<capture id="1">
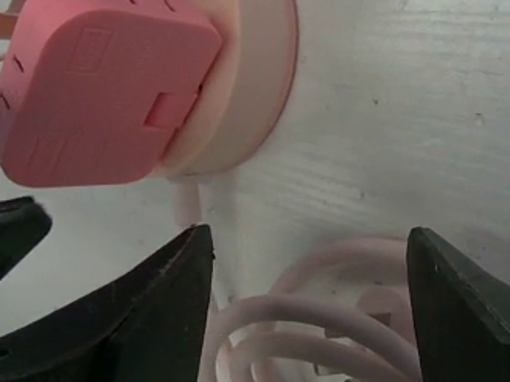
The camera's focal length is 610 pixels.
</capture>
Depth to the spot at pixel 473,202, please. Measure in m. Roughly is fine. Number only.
0.17
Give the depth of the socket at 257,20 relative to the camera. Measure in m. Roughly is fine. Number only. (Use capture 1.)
0.19
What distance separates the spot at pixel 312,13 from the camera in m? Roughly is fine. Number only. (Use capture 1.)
0.20
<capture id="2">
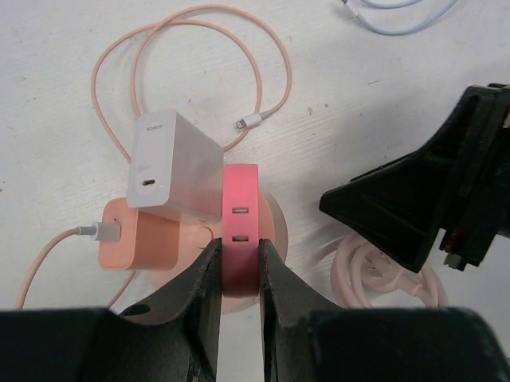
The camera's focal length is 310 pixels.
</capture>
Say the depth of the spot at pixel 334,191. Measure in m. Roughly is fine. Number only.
0.21
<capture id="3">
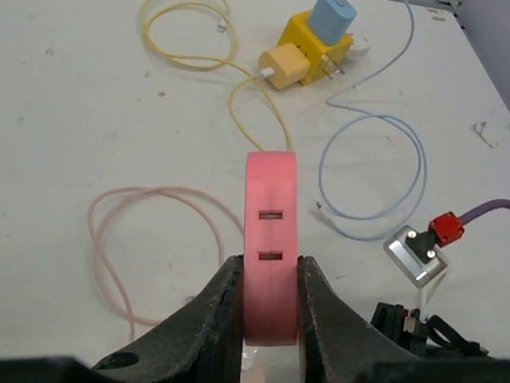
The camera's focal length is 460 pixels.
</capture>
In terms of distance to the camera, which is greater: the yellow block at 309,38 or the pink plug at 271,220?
yellow block
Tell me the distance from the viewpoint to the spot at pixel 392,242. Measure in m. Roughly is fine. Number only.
0.31
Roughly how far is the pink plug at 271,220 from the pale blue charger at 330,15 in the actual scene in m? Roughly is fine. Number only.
0.40
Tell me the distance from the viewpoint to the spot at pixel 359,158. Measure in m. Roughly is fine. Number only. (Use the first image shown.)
0.20
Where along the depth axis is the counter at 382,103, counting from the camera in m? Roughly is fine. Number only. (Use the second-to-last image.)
0.27
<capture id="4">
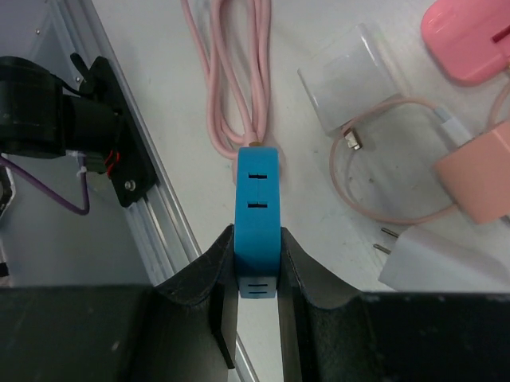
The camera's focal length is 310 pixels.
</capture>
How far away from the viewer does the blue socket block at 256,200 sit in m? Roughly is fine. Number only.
0.12
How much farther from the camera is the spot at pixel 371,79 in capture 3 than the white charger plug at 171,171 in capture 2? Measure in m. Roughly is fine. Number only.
0.45
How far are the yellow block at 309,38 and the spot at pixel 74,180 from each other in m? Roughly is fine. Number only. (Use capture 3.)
0.29
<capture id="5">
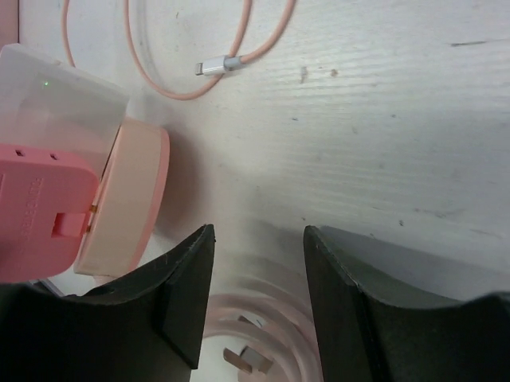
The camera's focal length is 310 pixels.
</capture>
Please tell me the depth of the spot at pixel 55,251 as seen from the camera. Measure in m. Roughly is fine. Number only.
0.15
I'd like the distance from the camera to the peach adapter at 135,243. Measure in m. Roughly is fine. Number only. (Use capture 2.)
0.16
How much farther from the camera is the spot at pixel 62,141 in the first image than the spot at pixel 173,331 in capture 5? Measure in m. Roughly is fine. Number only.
0.10
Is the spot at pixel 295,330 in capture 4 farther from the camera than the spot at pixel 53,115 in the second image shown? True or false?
False.
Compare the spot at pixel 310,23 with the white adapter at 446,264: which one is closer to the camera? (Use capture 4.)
white adapter at 446,264
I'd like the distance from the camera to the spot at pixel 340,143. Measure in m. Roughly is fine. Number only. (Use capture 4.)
0.24
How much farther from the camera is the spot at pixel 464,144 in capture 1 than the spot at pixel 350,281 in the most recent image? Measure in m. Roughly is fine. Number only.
0.09
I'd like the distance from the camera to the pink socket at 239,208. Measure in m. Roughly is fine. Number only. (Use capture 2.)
0.14
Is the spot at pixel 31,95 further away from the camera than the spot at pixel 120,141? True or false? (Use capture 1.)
False.
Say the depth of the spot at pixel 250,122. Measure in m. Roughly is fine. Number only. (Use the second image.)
0.26
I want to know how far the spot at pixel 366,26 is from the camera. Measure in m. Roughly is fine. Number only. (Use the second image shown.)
0.27
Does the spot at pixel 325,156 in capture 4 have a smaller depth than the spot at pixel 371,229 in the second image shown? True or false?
False.
